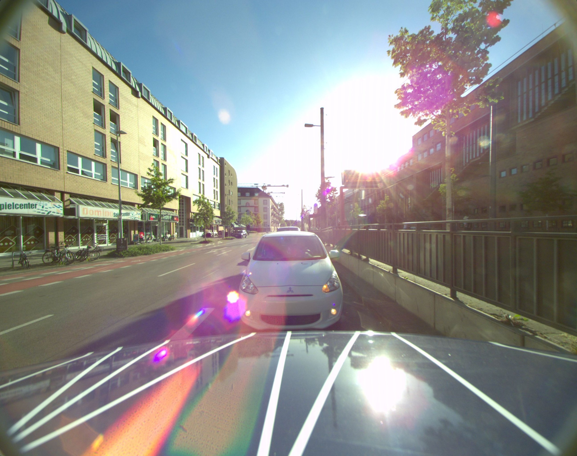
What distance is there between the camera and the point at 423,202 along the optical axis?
43212 millimetres

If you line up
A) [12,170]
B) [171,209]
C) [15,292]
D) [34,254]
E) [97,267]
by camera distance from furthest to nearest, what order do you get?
[171,209] → [34,254] → [12,170] → [97,267] → [15,292]

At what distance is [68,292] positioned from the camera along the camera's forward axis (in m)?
6.09

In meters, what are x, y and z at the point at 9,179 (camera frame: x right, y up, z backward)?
(-17.38, 3.12, -12.55)

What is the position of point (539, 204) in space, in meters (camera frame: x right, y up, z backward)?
(23.10, 2.37, -18.76)

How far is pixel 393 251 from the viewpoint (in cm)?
396

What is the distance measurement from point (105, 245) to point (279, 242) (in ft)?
78.1

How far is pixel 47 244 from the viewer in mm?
15203

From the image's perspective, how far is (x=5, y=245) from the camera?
42.8 ft

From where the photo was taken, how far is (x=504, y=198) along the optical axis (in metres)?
25.5

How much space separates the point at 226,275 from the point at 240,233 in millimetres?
33580

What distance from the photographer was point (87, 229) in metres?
18.3

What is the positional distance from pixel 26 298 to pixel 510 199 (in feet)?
131

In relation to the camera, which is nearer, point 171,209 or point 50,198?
point 50,198

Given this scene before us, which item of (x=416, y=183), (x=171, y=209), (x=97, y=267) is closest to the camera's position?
(x=97, y=267)

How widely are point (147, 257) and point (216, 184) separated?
3619 centimetres

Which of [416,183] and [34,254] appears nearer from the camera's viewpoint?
[34,254]

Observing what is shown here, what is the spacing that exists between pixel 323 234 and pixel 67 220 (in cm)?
2090

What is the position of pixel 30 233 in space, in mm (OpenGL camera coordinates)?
(-18295, -233, -14311)

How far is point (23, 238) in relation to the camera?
1385 centimetres

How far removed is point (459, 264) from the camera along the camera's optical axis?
2394 millimetres

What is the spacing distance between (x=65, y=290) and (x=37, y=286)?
150cm

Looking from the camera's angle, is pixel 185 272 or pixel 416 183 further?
pixel 416 183
